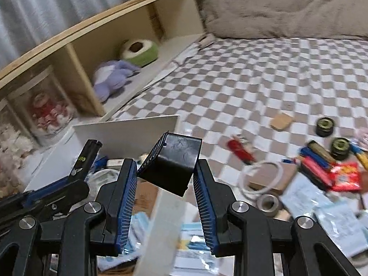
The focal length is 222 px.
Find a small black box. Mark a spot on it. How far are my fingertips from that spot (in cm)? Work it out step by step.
Where the fingertips would meet: at (167, 170), depth ≈ 12.9 cm
Small black box: at (173, 165), depth ≈ 10.6 cm
Forward = object depth − fingertip depth = 10.6 − 12.9 = -2.3 cm
Right of the fingertips ≈ 0.2 cm
Down from the fingertips ≈ -0.9 cm
Total distance = √(forward² + right² + down²) = √((-2.3)² + 0.2² + (-0.9)²) = 2.5 cm
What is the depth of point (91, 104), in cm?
65.6
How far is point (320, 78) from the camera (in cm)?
53.5
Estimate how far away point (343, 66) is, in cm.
52.4
